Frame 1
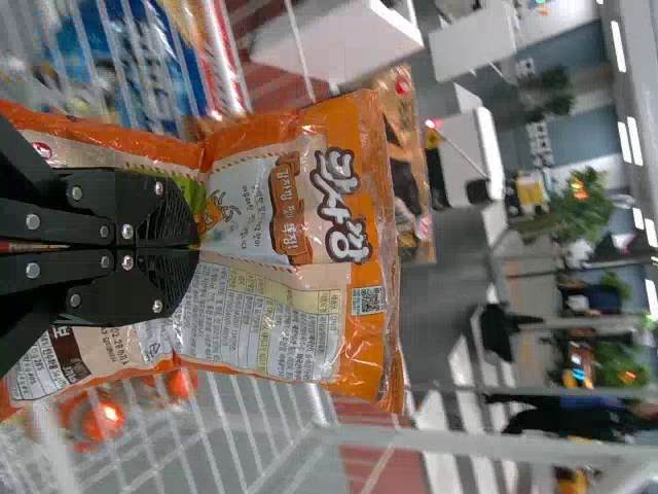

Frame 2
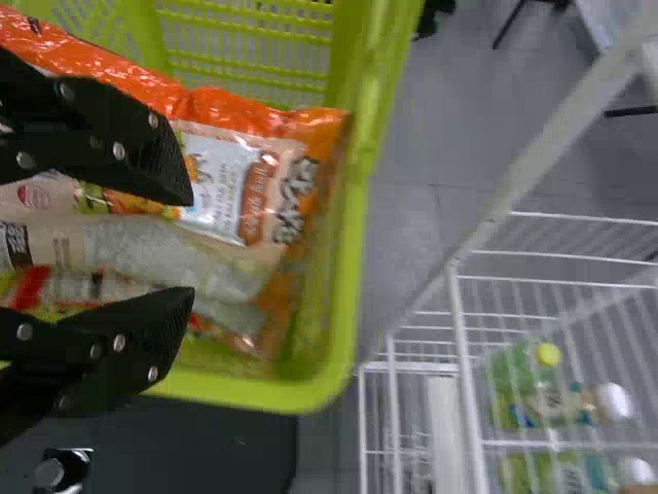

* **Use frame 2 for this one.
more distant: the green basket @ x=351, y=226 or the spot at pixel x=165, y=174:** green basket @ x=351, y=226
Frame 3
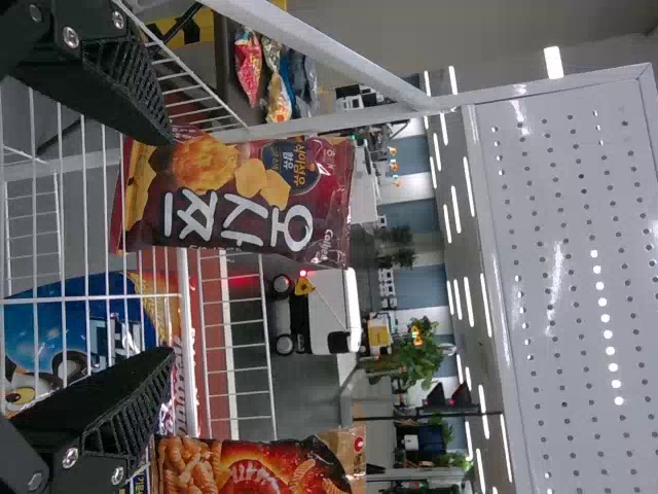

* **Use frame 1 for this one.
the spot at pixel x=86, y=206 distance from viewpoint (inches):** 5
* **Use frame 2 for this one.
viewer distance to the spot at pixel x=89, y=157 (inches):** 5
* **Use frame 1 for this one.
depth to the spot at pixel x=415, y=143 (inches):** 13
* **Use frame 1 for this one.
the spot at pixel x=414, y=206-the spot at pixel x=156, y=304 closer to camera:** spot at pixel x=156, y=304
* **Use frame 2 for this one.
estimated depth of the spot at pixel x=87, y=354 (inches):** 5
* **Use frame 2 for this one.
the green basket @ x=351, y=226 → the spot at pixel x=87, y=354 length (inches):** 6
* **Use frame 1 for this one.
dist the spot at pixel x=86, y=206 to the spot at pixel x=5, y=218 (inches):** 1
